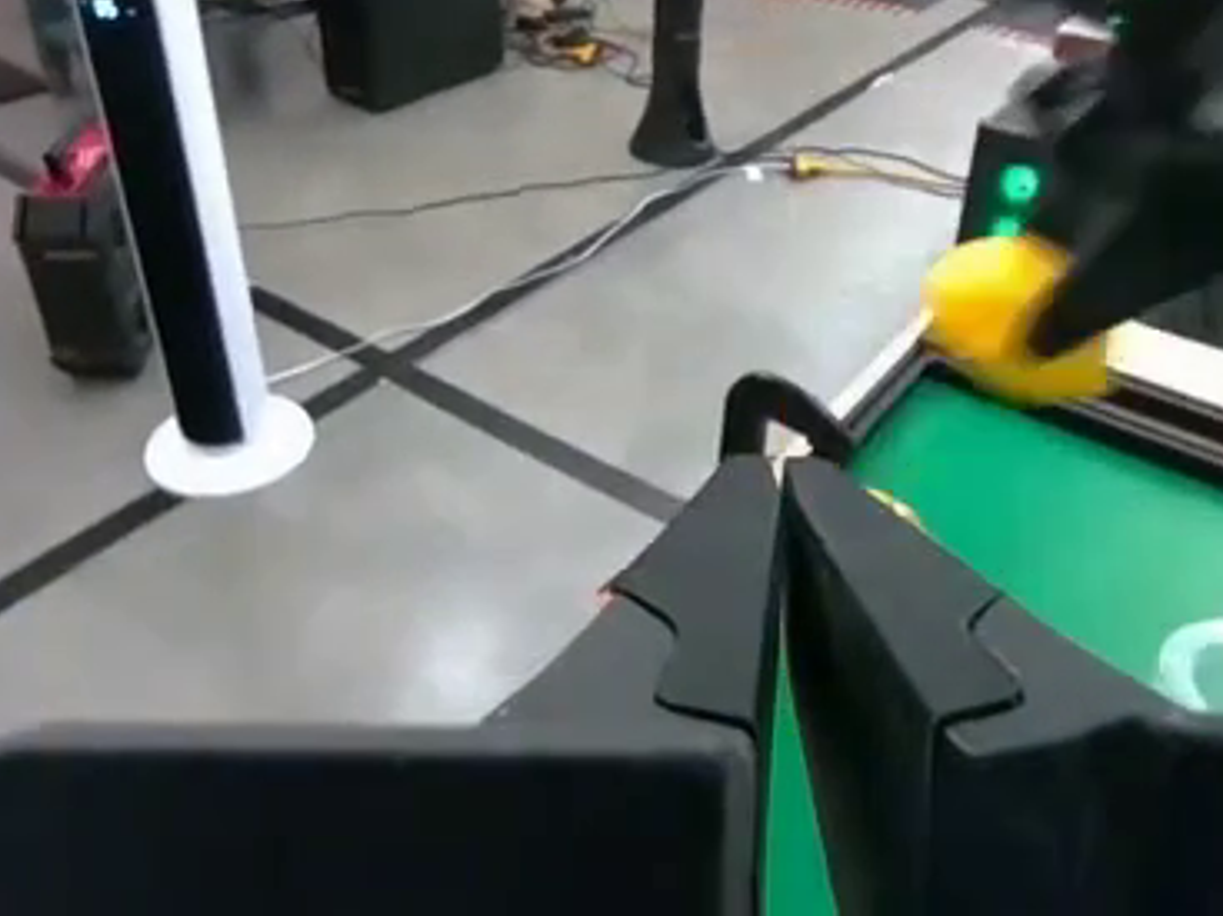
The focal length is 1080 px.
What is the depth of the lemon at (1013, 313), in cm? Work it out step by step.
Actual size: about 5.9 cm
Edge pixels: (1008, 239), (1020, 401)
Size in the image = sqrt((1020 - 1008)^2 + (401 - 239)^2) = 162 px
Depth = focal length * actual size / size in the image = 1080 * 5.9 / 162 = 39.3 cm
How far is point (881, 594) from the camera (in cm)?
7.5
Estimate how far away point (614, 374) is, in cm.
228.5
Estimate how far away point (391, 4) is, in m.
3.37
